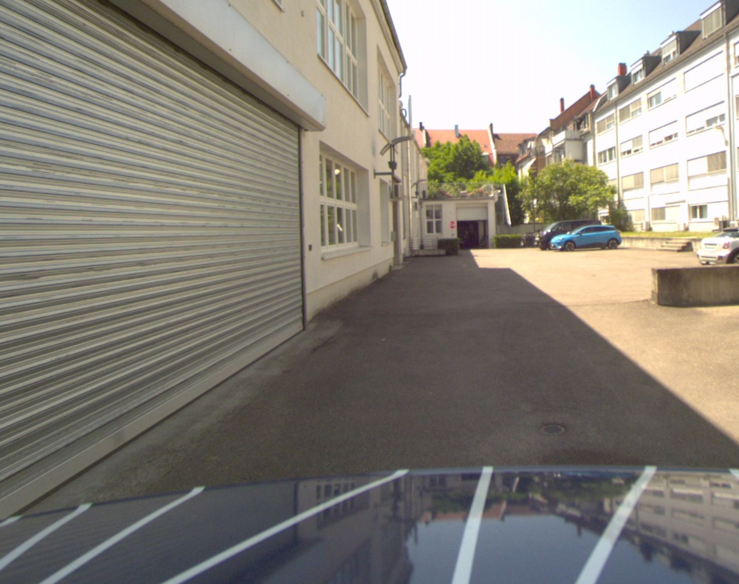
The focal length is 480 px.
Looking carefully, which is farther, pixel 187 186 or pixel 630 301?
pixel 630 301

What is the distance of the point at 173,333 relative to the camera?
487cm

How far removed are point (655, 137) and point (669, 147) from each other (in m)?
2.48

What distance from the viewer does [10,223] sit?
3291mm

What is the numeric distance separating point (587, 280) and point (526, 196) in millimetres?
29829

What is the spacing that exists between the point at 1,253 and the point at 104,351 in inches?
41.7

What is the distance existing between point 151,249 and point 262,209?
2305 millimetres

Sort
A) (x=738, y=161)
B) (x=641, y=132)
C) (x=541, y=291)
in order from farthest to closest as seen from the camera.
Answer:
(x=641, y=132), (x=738, y=161), (x=541, y=291)

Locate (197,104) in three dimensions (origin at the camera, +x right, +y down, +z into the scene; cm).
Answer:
(-163, -189, 516)

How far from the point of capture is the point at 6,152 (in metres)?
3.20

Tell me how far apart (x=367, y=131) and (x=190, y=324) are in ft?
30.9

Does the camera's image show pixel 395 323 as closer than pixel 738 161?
Yes

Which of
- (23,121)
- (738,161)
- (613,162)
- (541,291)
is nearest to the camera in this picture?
(23,121)

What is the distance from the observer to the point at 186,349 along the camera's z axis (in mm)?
5070

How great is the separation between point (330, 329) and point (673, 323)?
18.3 feet

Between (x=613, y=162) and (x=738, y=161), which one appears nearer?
(x=738, y=161)

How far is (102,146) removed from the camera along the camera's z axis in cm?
386

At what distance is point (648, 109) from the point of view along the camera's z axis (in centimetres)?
3282

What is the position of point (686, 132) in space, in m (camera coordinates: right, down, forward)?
(21.63, -10.68, 27.89)

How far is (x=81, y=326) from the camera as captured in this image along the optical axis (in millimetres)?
3861

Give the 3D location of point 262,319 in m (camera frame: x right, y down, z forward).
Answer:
(-1.24, 0.31, 6.73)

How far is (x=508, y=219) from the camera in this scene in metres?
45.6

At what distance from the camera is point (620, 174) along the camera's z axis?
3877 centimetres
